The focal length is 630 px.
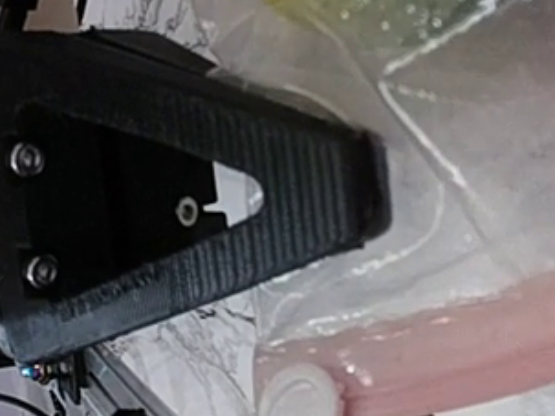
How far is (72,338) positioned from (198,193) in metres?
0.043

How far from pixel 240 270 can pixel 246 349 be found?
173 millimetres

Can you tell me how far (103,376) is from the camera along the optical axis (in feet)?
1.433

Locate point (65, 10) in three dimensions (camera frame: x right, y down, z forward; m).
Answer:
(-0.055, -0.050, 0.150)

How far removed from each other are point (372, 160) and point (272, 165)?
0.015m

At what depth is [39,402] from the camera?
0.632 meters

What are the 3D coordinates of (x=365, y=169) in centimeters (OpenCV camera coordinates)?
(1.2, -0.5, 8.6)

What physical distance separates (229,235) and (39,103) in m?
0.042

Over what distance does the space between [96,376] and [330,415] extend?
0.400 meters

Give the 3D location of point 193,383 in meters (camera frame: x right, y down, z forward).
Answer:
(-0.042, 0.090, 0.311)

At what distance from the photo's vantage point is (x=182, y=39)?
0.935ft

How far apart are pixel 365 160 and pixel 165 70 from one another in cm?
3.7

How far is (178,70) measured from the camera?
101mm

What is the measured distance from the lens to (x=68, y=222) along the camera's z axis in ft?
0.381

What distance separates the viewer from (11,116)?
108 millimetres

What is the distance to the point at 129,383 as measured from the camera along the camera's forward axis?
393 mm

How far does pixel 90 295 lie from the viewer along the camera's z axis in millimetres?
109

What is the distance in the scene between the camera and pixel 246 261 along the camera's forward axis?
0.315 feet
